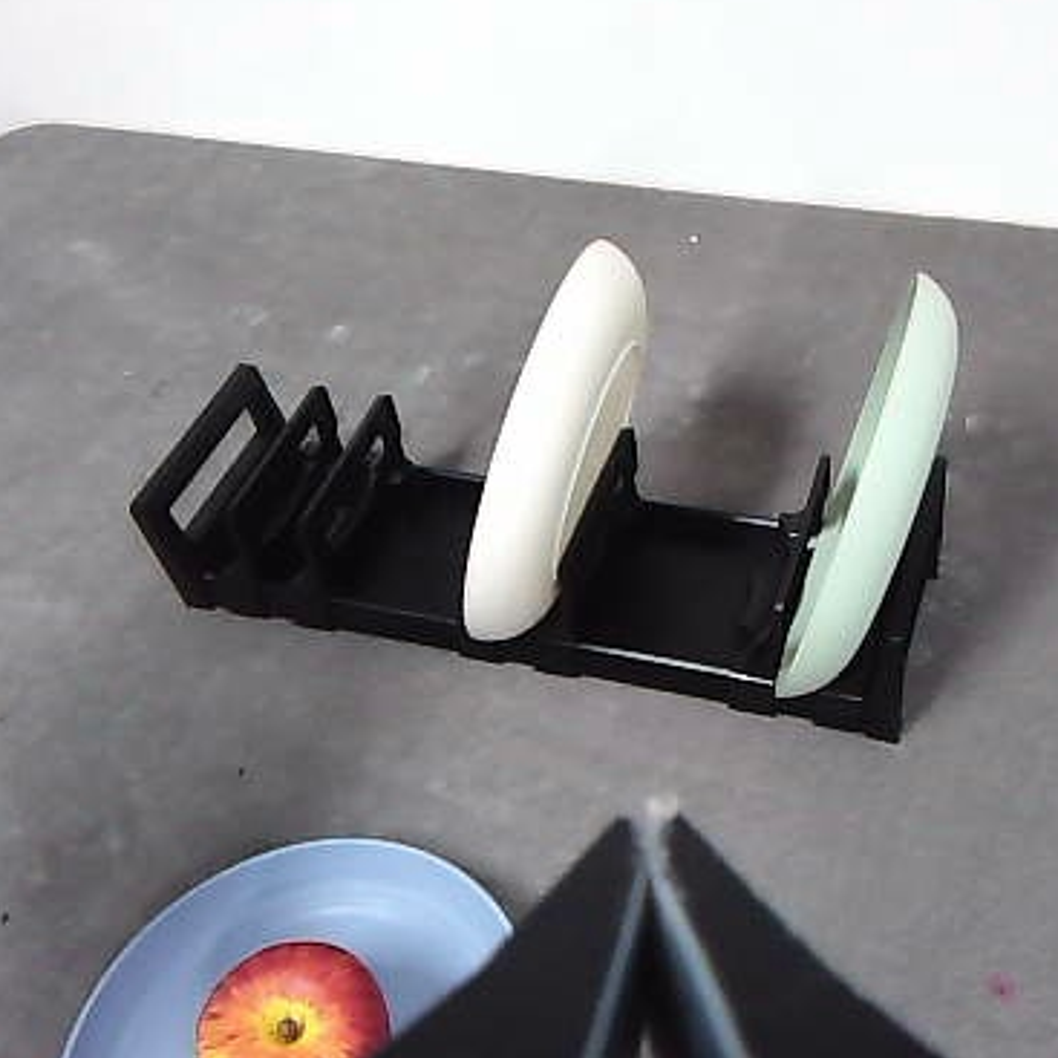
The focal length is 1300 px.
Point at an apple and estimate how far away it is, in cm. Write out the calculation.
Location: (295, 1013)
Edge pixels: (200, 1020), (387, 1020)
Apparent size = 387 - 200 = 187 px
Real size ≈ 7.2 cm
Distance from the camera = focal length * real size / apparent size = 1300 * 7.2 / 187 = 50.1 cm
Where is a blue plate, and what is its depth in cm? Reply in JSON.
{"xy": [390, 903], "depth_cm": 58.6}
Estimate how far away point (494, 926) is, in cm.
56.4
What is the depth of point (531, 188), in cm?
94.6
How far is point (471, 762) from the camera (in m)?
0.638
